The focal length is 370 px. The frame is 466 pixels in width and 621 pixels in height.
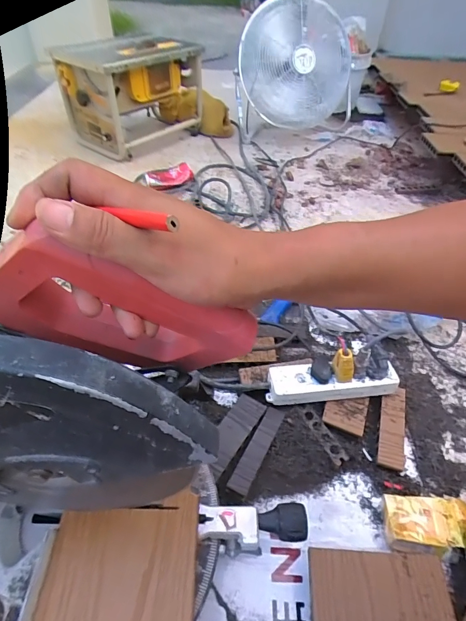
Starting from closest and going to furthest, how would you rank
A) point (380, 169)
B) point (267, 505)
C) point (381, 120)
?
point (267, 505) < point (380, 169) < point (381, 120)

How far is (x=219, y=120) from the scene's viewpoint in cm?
124.4

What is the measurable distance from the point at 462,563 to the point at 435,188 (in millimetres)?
1017

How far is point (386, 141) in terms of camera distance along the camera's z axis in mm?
1328

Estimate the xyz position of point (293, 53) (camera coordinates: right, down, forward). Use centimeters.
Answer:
(18.7, -79.7, 114.6)

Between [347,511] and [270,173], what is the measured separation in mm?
947

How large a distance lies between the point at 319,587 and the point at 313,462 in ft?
0.50

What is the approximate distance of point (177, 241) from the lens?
20.1 cm

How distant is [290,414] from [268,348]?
110mm

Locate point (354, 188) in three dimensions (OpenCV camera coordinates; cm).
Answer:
(36.5, -36.8, 111.1)

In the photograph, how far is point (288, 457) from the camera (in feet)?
1.72

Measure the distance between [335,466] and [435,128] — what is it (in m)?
1.06

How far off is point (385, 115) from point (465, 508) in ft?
5.07

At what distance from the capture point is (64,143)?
1.22 meters

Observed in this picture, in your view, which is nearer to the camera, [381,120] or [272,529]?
[272,529]

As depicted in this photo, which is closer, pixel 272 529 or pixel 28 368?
pixel 28 368

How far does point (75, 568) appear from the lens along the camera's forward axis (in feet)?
1.14

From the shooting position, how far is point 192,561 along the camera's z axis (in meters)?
0.36

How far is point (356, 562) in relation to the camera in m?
0.40

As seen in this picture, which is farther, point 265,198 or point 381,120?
point 381,120

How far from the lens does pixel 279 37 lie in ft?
3.66

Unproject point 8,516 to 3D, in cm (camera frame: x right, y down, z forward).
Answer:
(-23.4, 21.4, 38.5)

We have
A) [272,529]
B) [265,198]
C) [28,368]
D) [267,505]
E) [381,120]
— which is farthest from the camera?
[381,120]
